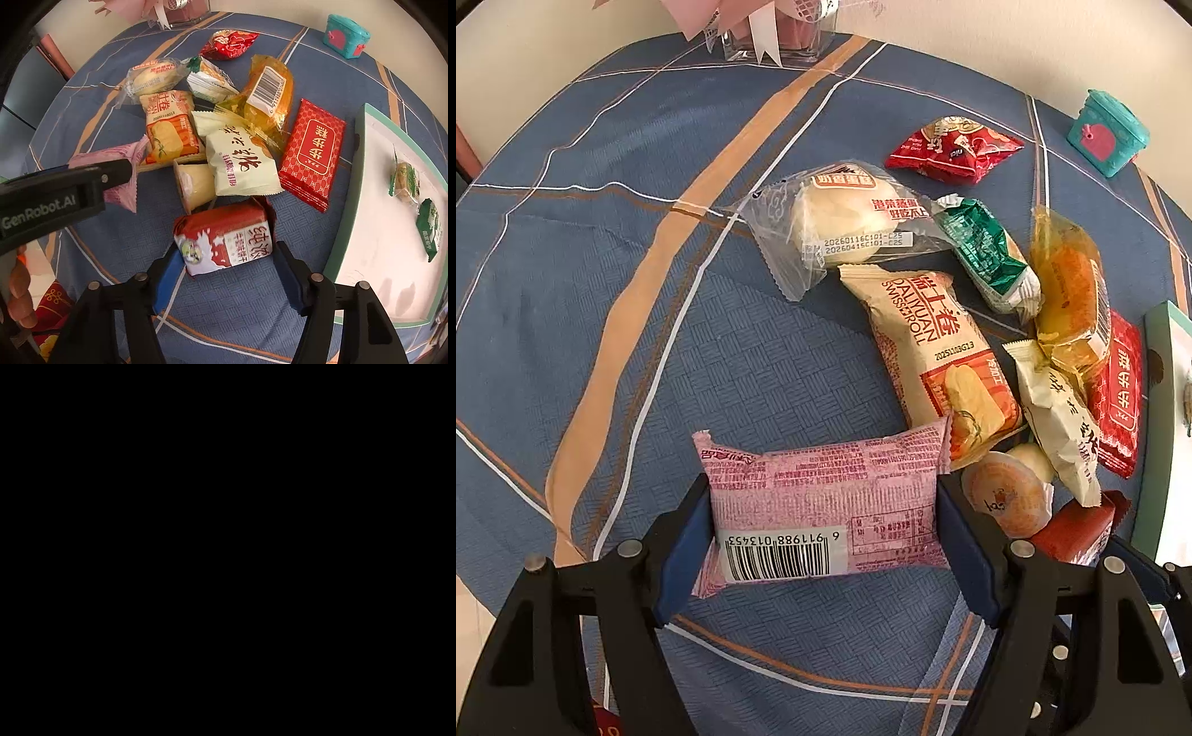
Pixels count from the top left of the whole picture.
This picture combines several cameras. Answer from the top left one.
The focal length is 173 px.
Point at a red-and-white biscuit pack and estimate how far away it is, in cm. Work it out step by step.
Location: (224, 238)
Edge pixels: (178, 249), (273, 223)
Apparent span = sqrt((273 - 178)**2 + (249 - 223)**2) = 98 px
Physical span ~ 6.4 cm
Distance from the camera = focal length * physical span / apparent span = 173 * 6.4 / 98 = 11.3 cm
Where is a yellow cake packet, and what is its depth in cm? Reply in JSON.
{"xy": [268, 92], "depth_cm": 12.2}
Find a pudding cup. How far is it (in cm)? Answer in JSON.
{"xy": [193, 184], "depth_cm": 11.9}
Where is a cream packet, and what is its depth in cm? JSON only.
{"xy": [240, 162], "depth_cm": 11.6}
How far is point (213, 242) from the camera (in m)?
0.105
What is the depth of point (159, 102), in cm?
13.8
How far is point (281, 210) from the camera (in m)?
0.143
